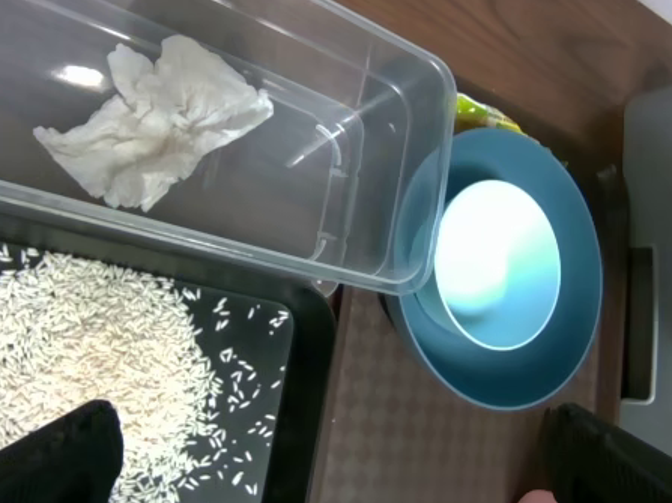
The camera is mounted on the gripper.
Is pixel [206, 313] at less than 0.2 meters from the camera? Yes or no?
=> No.
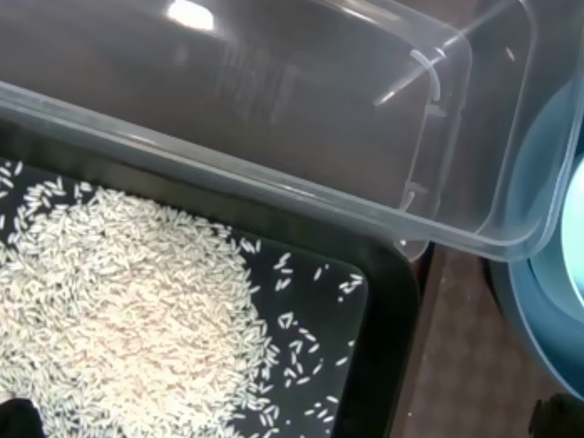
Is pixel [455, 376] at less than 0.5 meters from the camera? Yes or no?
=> Yes.
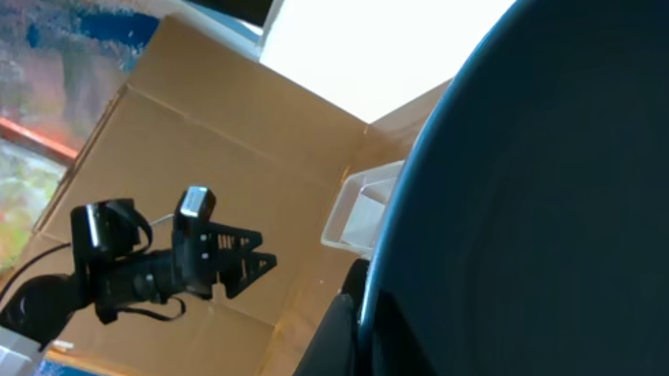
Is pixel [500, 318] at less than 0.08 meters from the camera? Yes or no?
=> No.
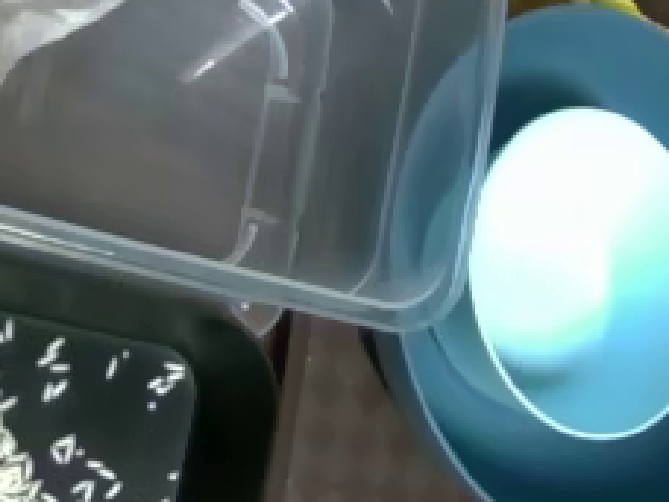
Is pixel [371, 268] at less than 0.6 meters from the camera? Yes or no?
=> Yes.
